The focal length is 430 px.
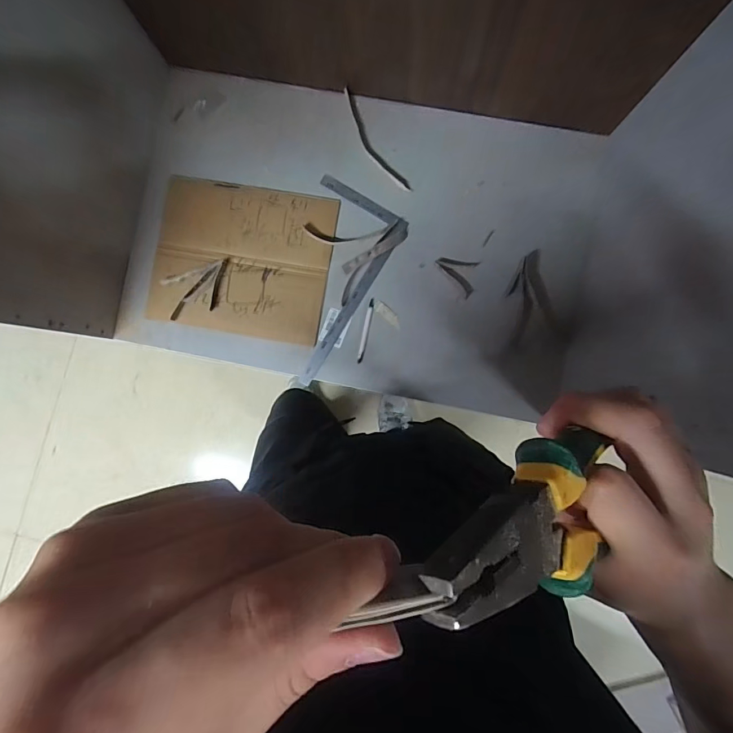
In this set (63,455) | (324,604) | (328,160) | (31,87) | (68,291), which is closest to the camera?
(324,604)

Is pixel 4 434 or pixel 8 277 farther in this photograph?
pixel 4 434

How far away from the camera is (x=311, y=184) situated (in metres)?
0.737

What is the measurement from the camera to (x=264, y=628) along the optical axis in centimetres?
8.7

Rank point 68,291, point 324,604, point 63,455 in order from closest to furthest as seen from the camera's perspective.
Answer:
point 324,604, point 68,291, point 63,455

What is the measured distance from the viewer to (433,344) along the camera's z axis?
71.6 centimetres

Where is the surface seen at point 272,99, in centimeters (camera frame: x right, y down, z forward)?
(-16.3, -46.1, 73.9)

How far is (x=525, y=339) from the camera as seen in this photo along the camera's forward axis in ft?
2.320

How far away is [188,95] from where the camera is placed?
2.415ft

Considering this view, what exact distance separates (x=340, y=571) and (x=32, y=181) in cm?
67.9

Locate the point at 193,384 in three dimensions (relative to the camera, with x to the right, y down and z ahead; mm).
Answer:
(-553, 57, 1371)

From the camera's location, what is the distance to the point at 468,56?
609 millimetres

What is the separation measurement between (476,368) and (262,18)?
61.5cm

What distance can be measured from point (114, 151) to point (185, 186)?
110mm

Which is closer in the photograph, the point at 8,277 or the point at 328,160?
the point at 8,277

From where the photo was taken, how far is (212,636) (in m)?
0.085

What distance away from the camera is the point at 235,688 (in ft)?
0.271

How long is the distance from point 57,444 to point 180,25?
4.306ft

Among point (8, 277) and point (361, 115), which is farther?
point (361, 115)

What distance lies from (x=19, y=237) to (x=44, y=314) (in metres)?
0.106

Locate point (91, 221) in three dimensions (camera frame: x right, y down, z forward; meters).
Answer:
(-0.418, -0.220, 0.650)

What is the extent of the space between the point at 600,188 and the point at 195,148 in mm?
676

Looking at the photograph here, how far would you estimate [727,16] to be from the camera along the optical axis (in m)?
0.453
